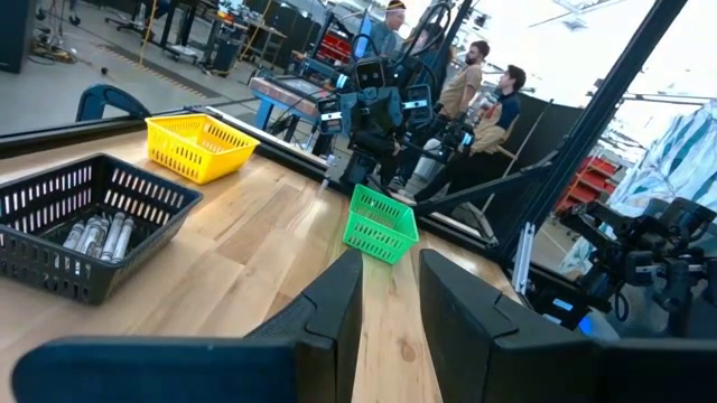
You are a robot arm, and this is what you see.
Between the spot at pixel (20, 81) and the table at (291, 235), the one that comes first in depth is the table at (291, 235).
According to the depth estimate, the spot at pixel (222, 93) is 450.5 centimetres from the camera.
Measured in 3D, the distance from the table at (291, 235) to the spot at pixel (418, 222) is 34.8 centimetres.
